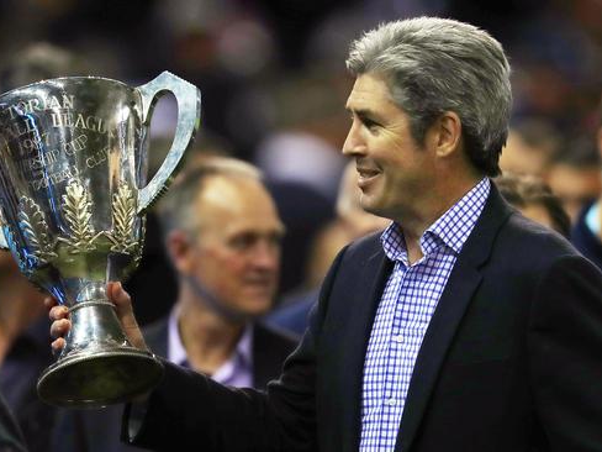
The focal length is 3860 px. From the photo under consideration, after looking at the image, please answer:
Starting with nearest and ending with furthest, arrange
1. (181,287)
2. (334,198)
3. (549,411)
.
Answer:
(549,411), (181,287), (334,198)

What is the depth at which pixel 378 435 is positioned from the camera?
878 cm

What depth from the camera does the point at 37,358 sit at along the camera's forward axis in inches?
523

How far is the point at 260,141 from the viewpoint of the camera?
2992cm

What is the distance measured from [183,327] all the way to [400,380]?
15.8 feet

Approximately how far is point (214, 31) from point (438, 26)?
75.2ft

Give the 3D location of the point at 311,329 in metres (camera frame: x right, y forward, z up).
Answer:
(0.03, 9.50, -0.25)

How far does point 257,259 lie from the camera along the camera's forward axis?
44.8 feet

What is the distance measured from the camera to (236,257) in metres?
13.7

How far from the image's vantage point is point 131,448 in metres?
12.2

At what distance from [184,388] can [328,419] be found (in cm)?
35

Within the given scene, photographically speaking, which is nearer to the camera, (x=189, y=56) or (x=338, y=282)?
(x=338, y=282)

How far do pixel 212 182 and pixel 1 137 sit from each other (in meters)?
5.34

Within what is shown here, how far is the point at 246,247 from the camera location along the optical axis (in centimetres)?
1378

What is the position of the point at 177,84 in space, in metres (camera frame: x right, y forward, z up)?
(-0.28, 8.82, 0.32)

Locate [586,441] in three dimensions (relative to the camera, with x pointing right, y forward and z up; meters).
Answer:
(0.61, 8.30, -0.46)

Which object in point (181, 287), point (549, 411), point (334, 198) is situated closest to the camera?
point (549, 411)

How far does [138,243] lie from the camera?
8866mm

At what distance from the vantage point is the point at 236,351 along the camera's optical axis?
1339 centimetres

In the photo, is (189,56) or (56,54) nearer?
(56,54)

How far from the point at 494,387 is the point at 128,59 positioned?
23.4 meters

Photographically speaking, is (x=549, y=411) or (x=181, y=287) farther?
(x=181, y=287)

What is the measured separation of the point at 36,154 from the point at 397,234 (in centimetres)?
95
